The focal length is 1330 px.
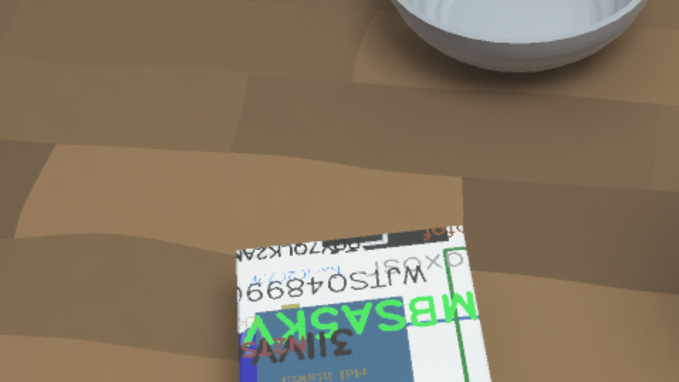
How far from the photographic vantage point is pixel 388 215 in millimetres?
508

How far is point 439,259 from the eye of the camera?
0.45 meters

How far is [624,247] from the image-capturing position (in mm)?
487

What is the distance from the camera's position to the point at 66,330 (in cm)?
48.3

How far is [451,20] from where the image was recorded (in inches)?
22.85

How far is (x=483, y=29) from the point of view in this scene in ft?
1.89
